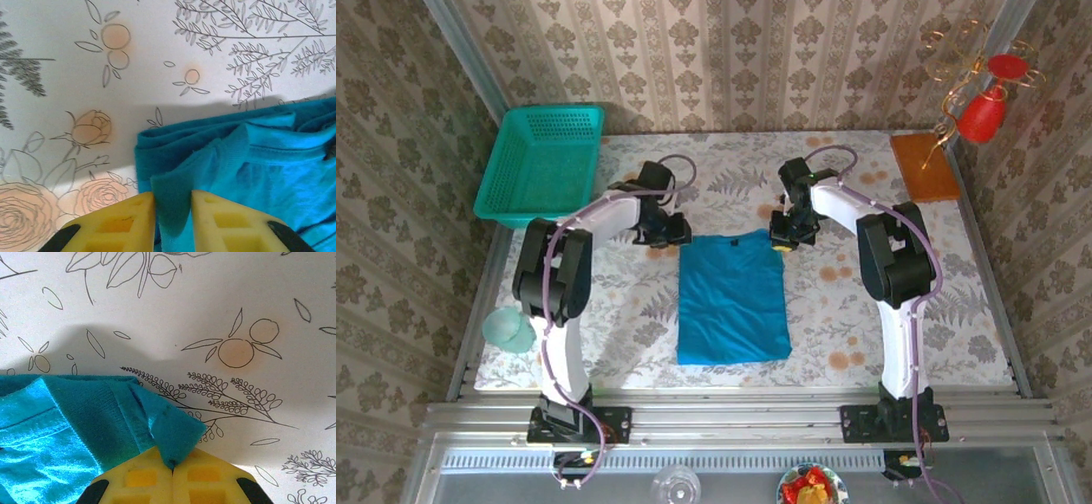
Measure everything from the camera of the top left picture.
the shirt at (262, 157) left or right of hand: right
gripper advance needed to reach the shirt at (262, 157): 3 cm
